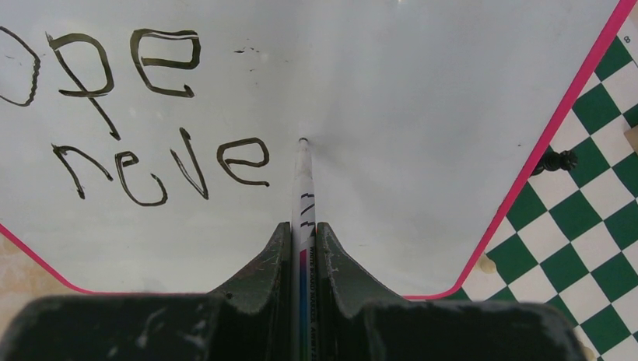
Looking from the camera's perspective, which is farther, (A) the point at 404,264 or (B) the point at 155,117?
(A) the point at 404,264

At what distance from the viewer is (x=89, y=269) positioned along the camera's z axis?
27.7cm

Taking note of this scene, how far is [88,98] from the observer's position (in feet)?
0.521

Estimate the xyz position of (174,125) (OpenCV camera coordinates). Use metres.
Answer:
(-0.073, -0.028, 0.170)

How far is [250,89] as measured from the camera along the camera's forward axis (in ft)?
0.508

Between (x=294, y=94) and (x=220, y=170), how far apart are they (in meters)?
0.067

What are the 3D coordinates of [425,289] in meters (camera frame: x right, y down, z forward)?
(0.094, 0.096, 0.293)

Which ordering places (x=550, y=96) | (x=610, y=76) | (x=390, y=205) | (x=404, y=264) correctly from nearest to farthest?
(x=550, y=96) < (x=390, y=205) < (x=404, y=264) < (x=610, y=76)

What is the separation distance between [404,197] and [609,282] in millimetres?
278

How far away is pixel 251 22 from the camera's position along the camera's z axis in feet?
0.438

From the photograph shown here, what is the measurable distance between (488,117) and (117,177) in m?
0.207

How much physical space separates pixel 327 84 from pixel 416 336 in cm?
13.5

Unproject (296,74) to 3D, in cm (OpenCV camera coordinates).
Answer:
(-1.0, -4.7, 14.9)

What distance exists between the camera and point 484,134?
0.172m

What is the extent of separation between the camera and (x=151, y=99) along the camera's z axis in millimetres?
159

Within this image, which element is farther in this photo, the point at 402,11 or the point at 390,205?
the point at 390,205

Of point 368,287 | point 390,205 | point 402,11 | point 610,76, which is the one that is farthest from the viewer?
point 610,76

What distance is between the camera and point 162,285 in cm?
29.7

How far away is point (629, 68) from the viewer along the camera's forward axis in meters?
0.327

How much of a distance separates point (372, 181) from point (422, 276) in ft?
0.409

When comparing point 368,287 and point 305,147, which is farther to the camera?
point 305,147

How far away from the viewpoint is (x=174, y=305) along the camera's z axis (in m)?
0.033

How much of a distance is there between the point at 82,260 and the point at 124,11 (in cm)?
22.1
